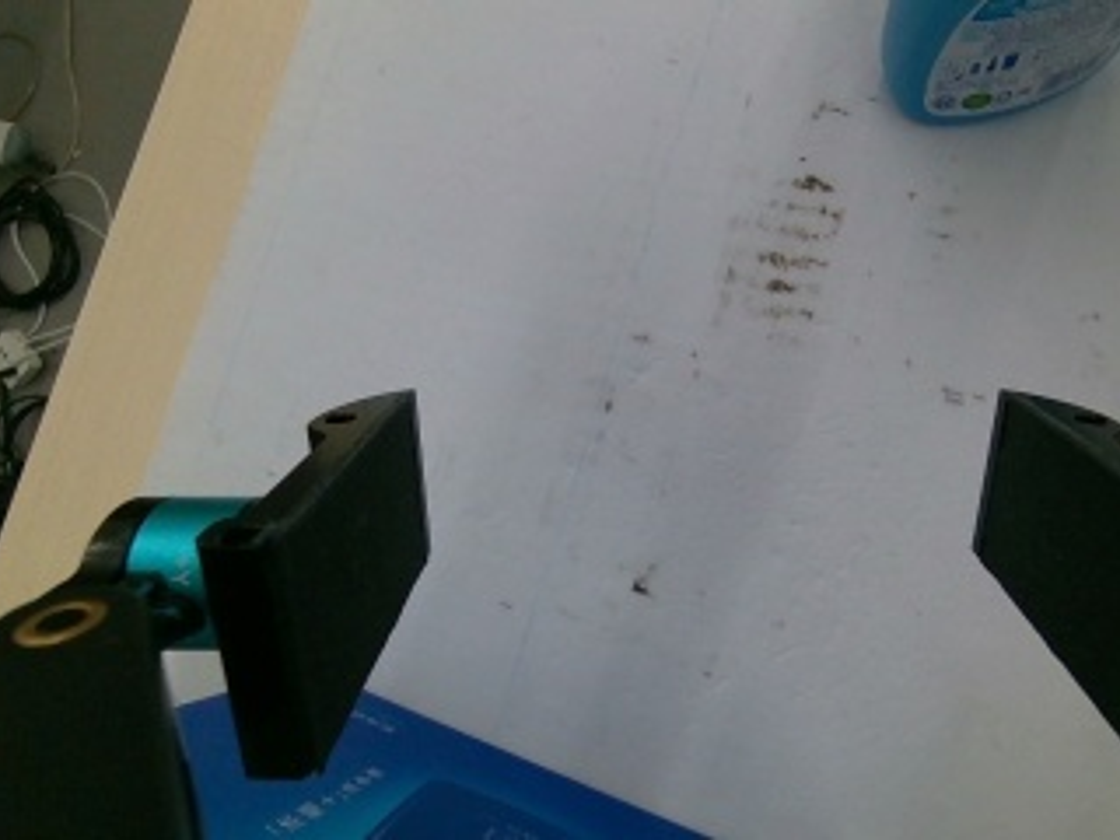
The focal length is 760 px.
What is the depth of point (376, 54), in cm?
36.1
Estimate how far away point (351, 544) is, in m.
0.084
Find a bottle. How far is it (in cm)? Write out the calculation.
Location: (985, 57)
Endpoints: (883, 61), (1107, 61)
Size in pixels = 1107 - 883 = 224 px
Actual size ≈ 8.2 cm
Distance from the camera = focal length · actual size / size in pixels = 760 · 8.2 / 224 = 27.8 cm
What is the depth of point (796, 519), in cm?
30.0
